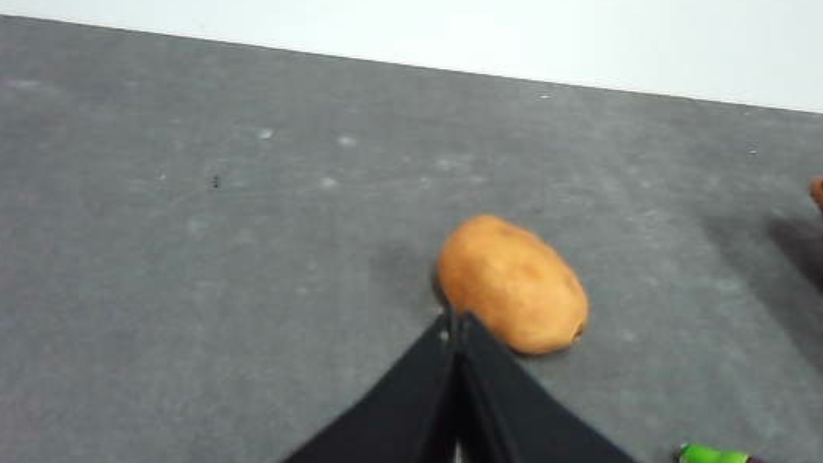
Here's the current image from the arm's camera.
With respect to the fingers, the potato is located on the right.
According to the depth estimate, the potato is 0.377 metres from the camera.
